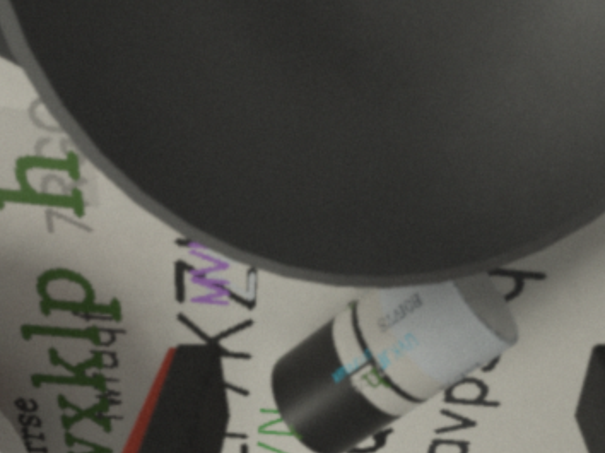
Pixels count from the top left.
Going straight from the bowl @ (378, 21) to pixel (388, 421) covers 4in.
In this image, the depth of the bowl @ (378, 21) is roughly 5in.
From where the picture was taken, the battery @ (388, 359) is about 6in away.
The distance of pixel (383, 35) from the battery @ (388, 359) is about 3in.
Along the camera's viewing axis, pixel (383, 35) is 5in out.
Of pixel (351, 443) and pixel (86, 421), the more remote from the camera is pixel (86, 421).
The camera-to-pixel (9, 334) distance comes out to 8in.
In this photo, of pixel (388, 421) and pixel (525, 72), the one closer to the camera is pixel (525, 72).
